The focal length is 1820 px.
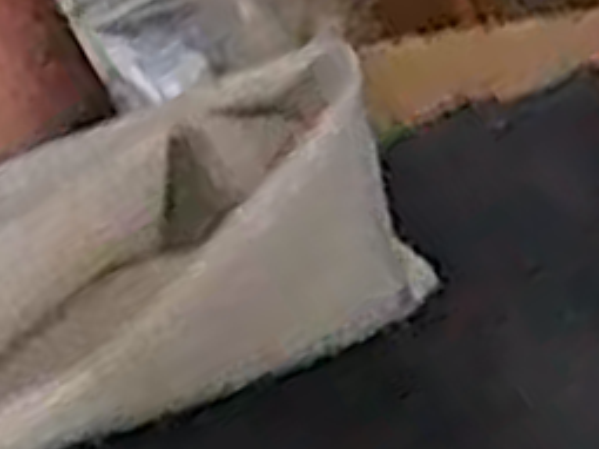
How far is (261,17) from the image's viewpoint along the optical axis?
2.991 ft

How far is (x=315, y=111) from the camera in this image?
49.4 cm

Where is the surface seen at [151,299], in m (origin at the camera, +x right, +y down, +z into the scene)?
(-0.039, 0.020, 0.485)

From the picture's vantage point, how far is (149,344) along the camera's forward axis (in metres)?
0.490

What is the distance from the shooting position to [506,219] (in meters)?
0.568

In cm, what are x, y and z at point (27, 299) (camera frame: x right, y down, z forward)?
(-7.4, 2.1, 49.2)

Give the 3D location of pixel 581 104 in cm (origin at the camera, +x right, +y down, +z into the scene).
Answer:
(8.6, -3.7, 57.2)

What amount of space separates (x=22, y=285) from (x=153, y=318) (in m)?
0.038

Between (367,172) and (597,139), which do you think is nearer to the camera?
(367,172)

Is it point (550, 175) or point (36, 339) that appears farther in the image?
point (550, 175)

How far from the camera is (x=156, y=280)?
1.596 ft

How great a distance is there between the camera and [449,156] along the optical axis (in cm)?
57.4

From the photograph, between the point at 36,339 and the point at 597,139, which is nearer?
the point at 36,339

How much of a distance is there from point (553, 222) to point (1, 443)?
189mm

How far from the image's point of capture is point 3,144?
1.787 feet

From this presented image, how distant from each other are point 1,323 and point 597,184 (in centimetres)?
19.2

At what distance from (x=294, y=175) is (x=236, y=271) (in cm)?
3.0

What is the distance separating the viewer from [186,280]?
1.600 ft

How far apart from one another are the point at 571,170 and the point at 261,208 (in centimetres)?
12.2

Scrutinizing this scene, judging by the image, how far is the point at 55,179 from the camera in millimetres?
505

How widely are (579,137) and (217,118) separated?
0.129m
